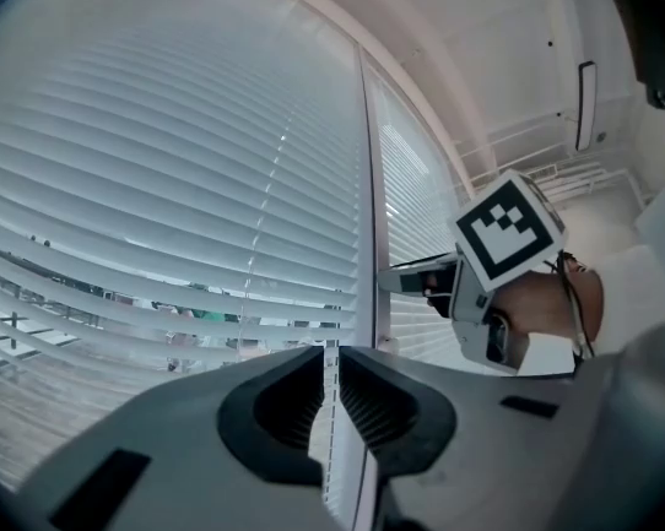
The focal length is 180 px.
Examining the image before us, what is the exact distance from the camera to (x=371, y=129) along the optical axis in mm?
338

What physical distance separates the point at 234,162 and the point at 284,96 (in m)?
0.162

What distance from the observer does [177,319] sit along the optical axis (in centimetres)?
11.8

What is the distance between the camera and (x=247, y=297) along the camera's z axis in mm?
159

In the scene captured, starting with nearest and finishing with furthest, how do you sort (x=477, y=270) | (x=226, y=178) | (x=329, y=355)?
(x=477, y=270) < (x=226, y=178) < (x=329, y=355)

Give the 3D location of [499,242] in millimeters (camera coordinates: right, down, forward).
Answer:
(109, -14, 96)

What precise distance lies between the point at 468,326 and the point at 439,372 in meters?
0.099

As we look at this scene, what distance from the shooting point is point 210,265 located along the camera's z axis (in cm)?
14.1

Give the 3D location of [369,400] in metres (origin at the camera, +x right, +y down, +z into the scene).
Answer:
(0.018, 0.065, 0.077)

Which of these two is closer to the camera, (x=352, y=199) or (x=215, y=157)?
(x=215, y=157)

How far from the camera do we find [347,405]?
0.098 meters

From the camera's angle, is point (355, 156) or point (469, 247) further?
point (355, 156)

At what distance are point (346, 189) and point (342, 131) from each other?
0.416ft

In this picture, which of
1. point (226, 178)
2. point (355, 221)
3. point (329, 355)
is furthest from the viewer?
point (355, 221)

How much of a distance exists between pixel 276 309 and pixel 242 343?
45 mm

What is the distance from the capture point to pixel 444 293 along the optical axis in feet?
0.493

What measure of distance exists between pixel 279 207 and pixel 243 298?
0.102m

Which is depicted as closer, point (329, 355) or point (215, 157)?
point (215, 157)

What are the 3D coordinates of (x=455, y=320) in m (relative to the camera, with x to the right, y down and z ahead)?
(0.102, 0.047, 0.135)

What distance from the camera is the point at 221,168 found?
0.502 ft

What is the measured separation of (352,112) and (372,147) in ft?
0.335

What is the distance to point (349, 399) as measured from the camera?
9.7cm

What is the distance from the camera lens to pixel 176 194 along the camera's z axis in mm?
125
